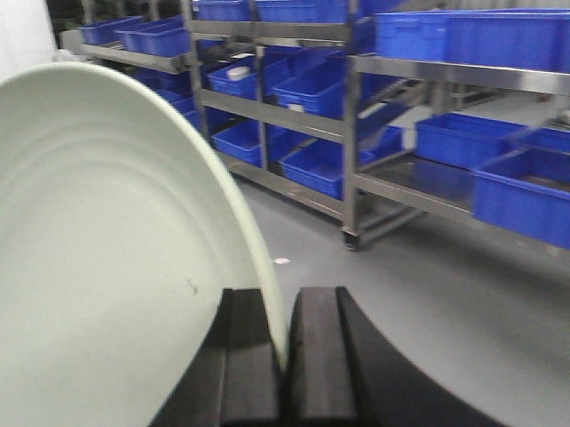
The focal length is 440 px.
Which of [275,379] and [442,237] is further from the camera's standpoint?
[442,237]

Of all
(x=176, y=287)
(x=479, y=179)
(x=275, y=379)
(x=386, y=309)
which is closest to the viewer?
(x=275, y=379)

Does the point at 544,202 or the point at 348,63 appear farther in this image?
the point at 348,63

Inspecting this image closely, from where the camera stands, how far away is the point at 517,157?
1.708 metres

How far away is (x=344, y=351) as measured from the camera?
9.2 centimetres

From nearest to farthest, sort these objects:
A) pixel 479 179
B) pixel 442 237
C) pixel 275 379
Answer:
pixel 275 379 < pixel 479 179 < pixel 442 237

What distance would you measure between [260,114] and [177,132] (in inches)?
87.68

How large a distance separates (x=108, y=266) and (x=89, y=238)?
1.4cm

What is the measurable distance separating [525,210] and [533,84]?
37.9 centimetres

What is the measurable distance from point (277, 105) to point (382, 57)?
2.302 feet

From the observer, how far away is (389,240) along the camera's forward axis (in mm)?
2109

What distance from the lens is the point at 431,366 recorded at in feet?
4.625

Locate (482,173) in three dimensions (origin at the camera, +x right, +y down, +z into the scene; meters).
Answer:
(0.640, -0.081, 1.435)

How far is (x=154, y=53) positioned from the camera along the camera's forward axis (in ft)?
9.351

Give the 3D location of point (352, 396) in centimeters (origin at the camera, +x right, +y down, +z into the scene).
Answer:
(1.2, 3.6, 8.0)

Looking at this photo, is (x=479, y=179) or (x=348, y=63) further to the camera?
(x=348, y=63)

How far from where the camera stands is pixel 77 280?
6.95 inches

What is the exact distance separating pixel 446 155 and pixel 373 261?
578 mm

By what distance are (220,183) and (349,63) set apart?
1761mm

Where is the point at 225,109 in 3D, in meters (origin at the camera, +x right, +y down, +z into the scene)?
(-0.337, -0.517, 2.552)

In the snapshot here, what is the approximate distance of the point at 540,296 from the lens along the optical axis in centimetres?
168.9

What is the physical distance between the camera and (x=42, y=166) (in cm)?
17.9

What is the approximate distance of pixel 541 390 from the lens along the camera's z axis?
1308 millimetres
